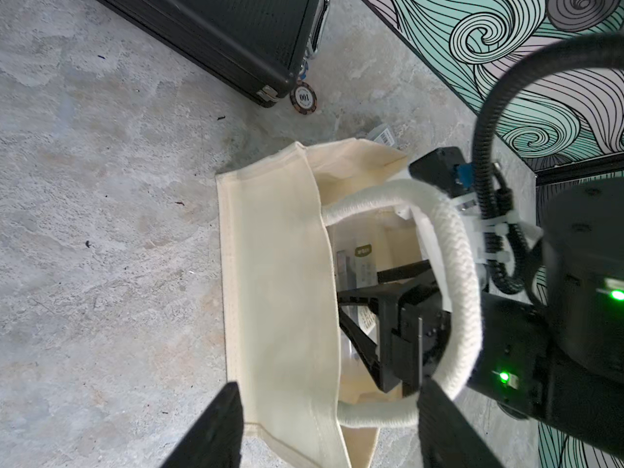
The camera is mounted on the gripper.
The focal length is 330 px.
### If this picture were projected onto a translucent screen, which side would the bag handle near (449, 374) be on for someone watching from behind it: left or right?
left

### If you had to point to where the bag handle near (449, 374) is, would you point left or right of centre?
right

